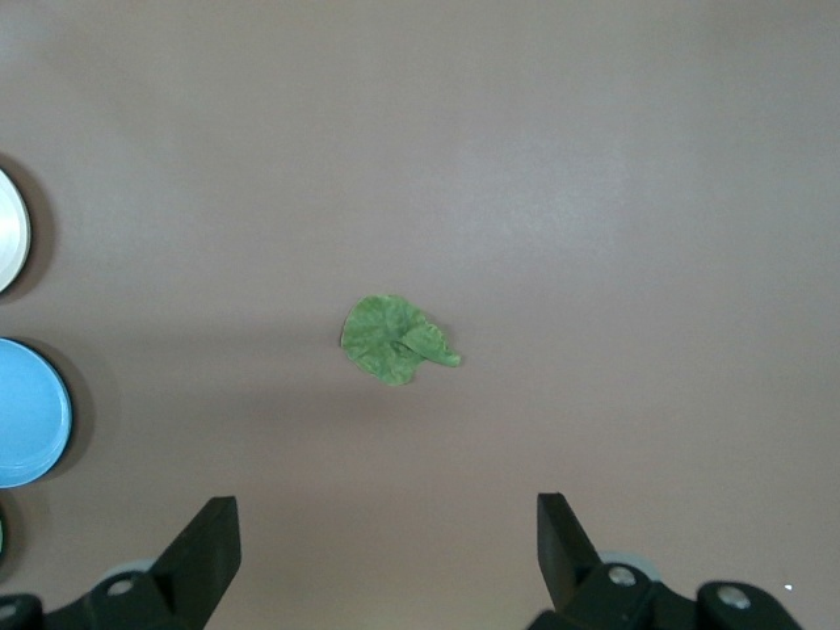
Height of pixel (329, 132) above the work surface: 0 millimeters
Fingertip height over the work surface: 471 millimeters
